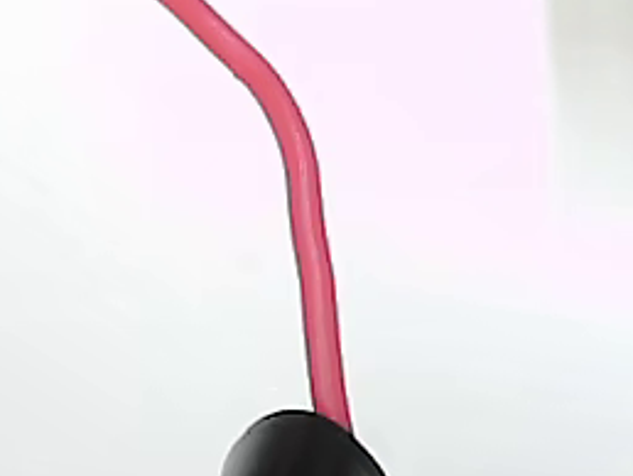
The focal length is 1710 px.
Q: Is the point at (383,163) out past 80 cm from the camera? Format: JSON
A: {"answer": false}
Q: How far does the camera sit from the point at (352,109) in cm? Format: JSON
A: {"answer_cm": 33.5}
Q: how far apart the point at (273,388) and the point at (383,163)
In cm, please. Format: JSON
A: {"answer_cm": 5.1}
